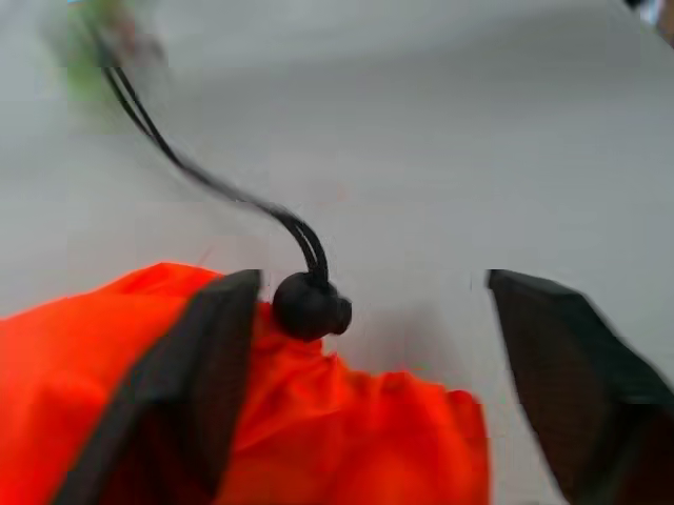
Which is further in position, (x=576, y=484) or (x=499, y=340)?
(x=499, y=340)

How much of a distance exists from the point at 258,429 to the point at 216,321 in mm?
32

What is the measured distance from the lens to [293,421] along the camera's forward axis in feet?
0.30

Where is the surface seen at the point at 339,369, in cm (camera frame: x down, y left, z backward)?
(2.8, 0.0, -10.1)

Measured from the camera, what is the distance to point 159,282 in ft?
0.36

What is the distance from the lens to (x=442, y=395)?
3.59 inches

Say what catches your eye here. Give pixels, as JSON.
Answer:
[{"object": "black cord stopper", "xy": [310, 305]}]

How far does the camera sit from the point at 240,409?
0.09 meters

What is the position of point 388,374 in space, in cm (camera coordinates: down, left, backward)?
(2.8, -1.2, -9.9)

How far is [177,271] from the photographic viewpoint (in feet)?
0.37

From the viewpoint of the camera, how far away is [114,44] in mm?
199

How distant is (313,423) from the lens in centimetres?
9.0

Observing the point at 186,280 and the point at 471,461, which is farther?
the point at 186,280

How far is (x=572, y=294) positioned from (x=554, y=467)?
0.106ft

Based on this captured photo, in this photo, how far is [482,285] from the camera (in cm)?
10.4

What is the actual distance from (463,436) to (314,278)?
48mm

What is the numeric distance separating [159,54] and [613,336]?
20.8 cm
